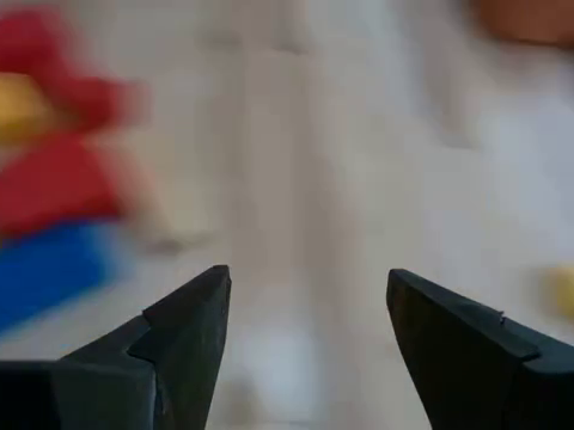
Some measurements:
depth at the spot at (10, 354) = 0.165 m
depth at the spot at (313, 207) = 0.248 m
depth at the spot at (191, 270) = 0.206 m
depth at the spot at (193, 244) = 0.214 m
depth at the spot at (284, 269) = 0.221 m
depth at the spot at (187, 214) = 0.222 m
